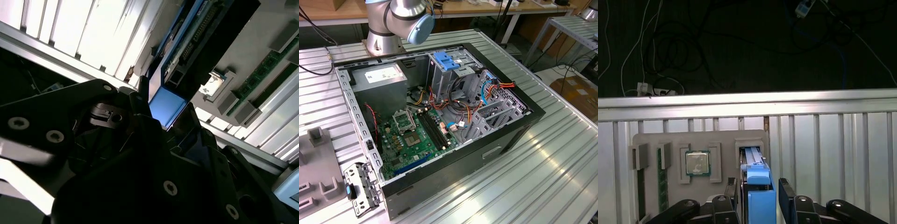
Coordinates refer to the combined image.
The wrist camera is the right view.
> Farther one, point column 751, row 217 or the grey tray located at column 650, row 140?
the grey tray located at column 650, row 140
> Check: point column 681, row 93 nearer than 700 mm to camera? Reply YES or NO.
NO
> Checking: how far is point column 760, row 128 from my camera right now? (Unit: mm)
293 mm
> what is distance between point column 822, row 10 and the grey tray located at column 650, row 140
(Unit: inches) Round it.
49 in
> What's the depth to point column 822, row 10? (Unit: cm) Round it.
113 cm
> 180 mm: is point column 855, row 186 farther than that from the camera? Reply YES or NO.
YES
